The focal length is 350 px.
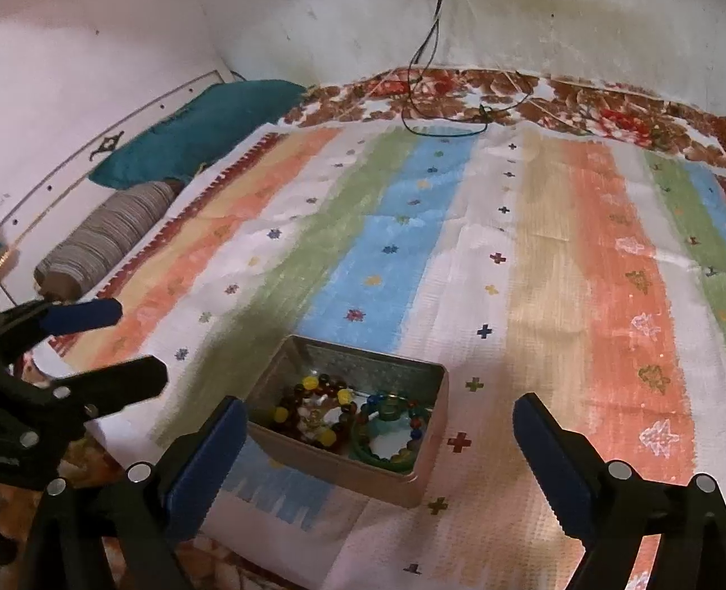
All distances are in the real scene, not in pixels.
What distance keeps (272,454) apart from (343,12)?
118.6 cm

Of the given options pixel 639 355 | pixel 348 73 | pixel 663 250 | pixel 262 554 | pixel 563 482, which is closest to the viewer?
pixel 563 482

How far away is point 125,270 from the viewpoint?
573mm

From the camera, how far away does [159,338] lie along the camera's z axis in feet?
1.338

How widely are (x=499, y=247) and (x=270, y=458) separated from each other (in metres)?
0.347

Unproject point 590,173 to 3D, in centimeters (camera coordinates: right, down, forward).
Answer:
(40.3, -22.4, 49.7)

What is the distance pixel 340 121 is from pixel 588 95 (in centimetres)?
68.2

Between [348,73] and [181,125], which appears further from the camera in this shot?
[348,73]

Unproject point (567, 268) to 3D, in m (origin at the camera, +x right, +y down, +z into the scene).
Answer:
(0.240, -0.034, 0.357)

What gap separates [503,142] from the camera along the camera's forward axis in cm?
61.8

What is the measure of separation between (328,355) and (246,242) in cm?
31.6

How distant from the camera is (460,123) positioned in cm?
72.1

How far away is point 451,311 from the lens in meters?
0.353

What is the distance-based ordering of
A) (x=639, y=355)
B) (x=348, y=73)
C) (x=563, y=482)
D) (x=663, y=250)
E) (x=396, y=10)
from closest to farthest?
(x=563, y=482) < (x=639, y=355) < (x=663, y=250) < (x=396, y=10) < (x=348, y=73)

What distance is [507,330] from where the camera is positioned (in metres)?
0.318

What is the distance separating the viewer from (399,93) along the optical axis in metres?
0.896

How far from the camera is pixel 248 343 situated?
37.4cm

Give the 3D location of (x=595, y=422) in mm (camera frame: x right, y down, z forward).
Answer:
(197, 108, 232)

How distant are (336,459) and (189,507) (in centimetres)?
14.6

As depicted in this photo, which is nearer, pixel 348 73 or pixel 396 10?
pixel 396 10

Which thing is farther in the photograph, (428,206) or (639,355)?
(428,206)

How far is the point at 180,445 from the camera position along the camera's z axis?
0.260ft

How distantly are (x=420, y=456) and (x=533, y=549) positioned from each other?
0.382 ft
